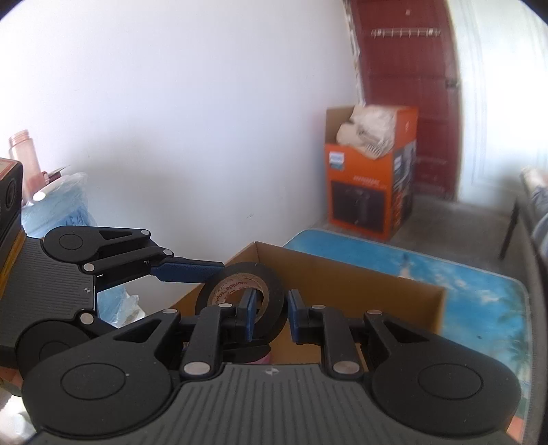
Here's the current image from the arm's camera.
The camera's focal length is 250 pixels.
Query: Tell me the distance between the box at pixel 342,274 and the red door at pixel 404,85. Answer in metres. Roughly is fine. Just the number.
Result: 1.81
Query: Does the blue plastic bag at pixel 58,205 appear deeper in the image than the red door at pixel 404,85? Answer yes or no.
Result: No
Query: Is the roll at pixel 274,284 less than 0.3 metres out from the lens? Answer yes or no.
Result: Yes
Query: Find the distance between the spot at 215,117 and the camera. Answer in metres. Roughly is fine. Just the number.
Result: 0.92
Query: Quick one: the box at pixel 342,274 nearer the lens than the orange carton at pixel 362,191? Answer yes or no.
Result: Yes
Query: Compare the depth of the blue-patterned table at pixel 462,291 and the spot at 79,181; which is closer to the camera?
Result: blue-patterned table at pixel 462,291
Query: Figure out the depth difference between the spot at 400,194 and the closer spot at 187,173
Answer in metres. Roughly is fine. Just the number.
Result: 0.40
